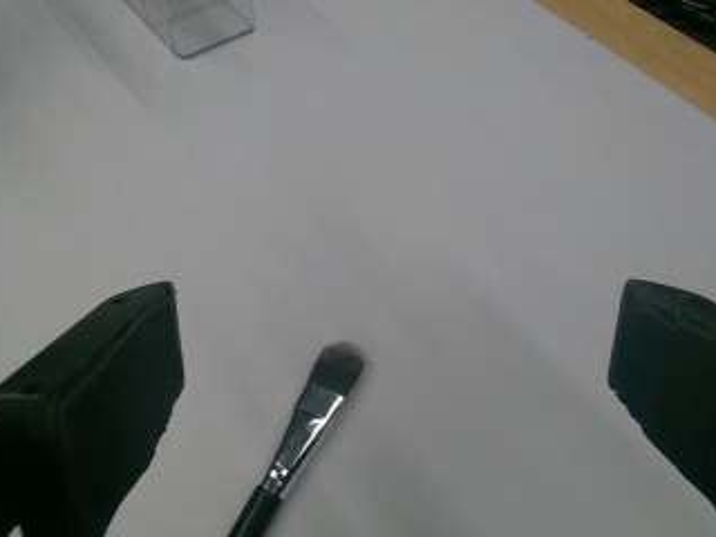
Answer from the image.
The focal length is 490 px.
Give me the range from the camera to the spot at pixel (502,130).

Somewhere near 0.299 meters.

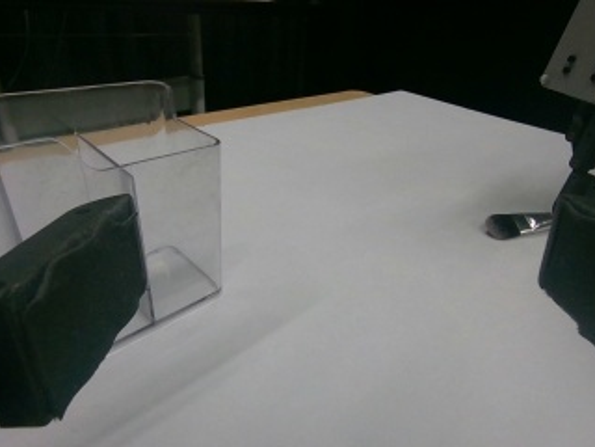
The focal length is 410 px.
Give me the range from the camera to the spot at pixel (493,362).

Somewhere near 0.194 meters.

